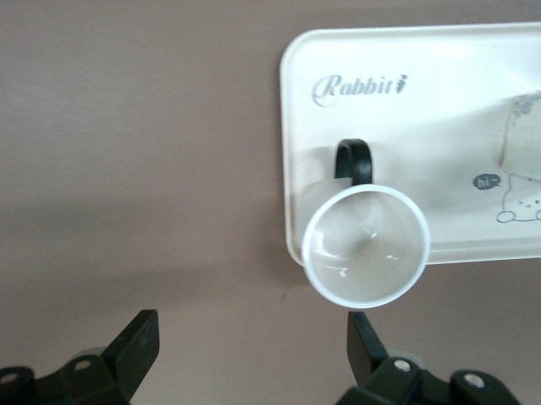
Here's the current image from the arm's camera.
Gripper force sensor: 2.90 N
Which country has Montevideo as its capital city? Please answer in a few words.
Uruguay
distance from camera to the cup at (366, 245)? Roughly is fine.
about 330 millimeters
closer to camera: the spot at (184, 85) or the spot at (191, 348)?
the spot at (184, 85)
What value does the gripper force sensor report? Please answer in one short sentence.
The gripper force sensor reports 2.90 N.
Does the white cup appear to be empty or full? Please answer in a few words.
It appears empty
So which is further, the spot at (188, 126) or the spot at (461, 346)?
the spot at (461, 346)
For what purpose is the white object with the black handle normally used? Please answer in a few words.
Holding and drinking beverages
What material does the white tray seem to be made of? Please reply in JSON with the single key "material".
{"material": "plastic"}
